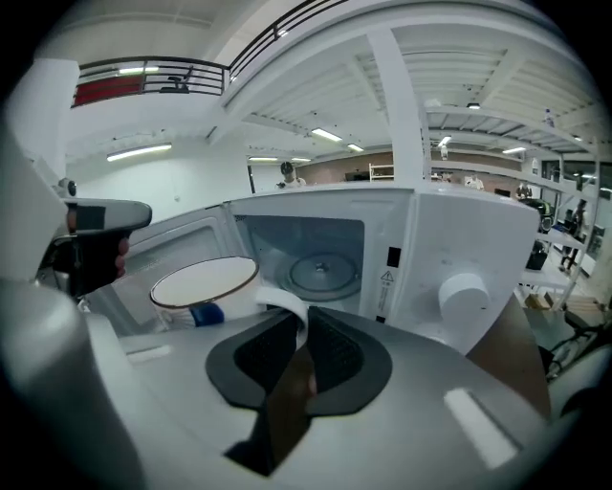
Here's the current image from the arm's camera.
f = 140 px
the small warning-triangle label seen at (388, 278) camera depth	134 millimetres
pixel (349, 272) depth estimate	327 millimetres
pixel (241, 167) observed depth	3379 millimetres
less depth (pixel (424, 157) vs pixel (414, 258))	pixel (414, 258)
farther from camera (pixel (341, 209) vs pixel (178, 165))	pixel (178, 165)
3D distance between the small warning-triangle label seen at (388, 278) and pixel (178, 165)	3746 millimetres
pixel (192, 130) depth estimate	1986 millimetres
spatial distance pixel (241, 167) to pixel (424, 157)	3860 millimetres
